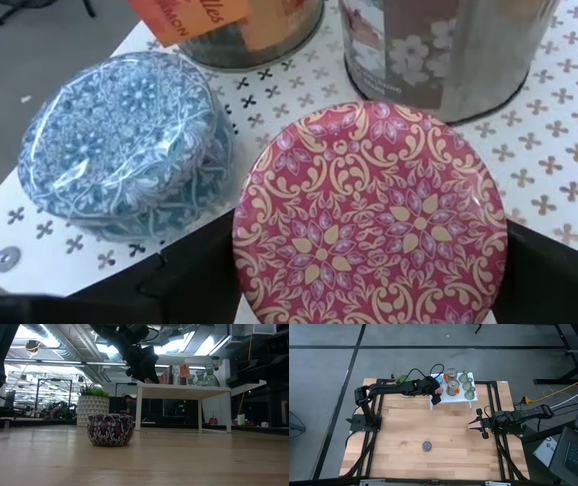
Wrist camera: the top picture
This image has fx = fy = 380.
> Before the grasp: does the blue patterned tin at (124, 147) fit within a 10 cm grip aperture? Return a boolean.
True
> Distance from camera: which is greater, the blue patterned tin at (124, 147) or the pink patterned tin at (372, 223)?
The blue patterned tin
